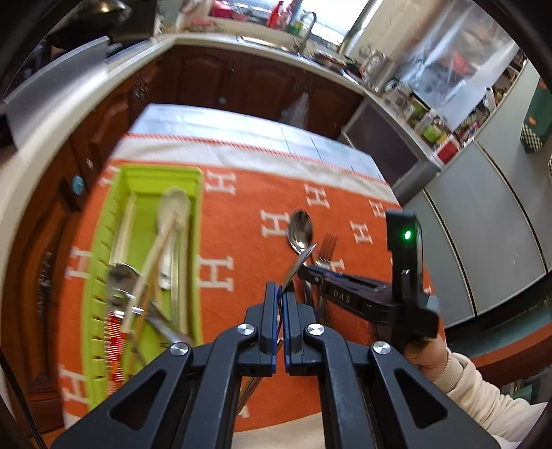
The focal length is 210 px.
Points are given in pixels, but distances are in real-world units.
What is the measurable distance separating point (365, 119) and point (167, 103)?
110.1 cm

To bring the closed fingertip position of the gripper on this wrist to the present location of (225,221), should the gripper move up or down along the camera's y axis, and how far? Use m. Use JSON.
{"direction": "up", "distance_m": 0.053}

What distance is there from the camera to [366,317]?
0.527 ft

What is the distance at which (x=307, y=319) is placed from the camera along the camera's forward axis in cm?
9.0

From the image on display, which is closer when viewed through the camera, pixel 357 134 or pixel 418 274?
pixel 418 274

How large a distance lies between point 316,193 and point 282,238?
134mm

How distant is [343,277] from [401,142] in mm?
888

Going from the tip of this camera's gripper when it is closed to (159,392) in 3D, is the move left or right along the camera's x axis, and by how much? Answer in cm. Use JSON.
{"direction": "left", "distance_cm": 3.4}

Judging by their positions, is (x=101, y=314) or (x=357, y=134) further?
(x=357, y=134)

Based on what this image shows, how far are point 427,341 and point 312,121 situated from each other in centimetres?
128.9

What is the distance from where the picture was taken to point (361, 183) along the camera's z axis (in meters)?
0.482

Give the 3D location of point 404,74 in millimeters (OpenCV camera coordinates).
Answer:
(880, -1084, 919)

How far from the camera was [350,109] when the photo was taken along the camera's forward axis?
108.6cm

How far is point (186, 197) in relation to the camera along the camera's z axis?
0.252m

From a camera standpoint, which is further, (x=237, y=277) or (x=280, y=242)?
(x=280, y=242)

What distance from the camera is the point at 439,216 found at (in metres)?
0.651

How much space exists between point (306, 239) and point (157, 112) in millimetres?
429

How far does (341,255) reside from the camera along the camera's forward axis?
332mm

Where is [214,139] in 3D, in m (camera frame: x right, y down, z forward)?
(-0.116, -0.183, 0.368)

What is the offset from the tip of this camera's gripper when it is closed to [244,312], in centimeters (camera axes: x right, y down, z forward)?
(-3.5, 5.5, 10.2)

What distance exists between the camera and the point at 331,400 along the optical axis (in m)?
0.045

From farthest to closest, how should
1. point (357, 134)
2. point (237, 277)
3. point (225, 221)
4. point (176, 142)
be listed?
point (357, 134) → point (176, 142) → point (225, 221) → point (237, 277)

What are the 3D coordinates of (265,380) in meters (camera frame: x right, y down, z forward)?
(-0.010, 0.162, 0.196)

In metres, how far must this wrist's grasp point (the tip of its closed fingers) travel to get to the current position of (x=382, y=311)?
0.096

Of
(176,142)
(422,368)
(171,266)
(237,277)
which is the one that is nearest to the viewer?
(422,368)

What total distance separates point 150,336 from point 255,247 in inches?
6.86

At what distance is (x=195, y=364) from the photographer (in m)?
0.063
